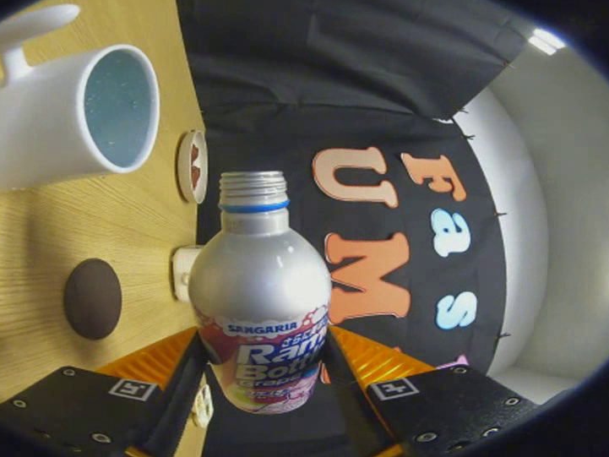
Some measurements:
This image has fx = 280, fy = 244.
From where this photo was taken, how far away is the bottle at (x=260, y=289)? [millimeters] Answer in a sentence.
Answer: The range from the camera to the bottle at (x=260, y=289) is 98 millimeters.
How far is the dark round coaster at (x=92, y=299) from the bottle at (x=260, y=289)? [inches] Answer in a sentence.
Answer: The dark round coaster at (x=92, y=299) and the bottle at (x=260, y=289) sit about 9.4 inches from each other.
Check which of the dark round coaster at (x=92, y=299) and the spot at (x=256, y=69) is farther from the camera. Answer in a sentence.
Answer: Between the dark round coaster at (x=92, y=299) and the spot at (x=256, y=69), the one lying at greater depth is the spot at (x=256, y=69).
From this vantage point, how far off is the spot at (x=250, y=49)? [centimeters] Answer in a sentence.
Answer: Seen from the camera, the spot at (x=250, y=49) lies at a depth of 71.7 centimeters.
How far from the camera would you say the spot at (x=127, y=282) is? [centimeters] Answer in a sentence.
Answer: From the lens, the spot at (x=127, y=282) is about 31.5 centimeters away.
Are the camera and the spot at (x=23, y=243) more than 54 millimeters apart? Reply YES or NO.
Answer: YES
